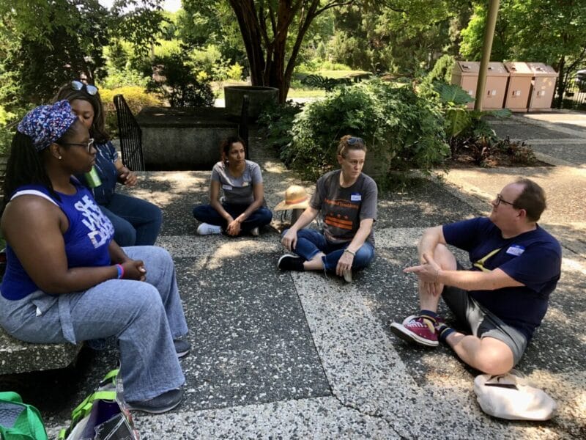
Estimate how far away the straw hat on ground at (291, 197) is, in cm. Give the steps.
Endpoints: (276, 205), (308, 205)
Real size ≈ 30.7 cm
Size in pixels = 308 - 276 = 32 px
Focal length ≈ 470 px
Distance = focal length × real size / size in pixels = 470 × 30.7 / 32 = 450.9 cm
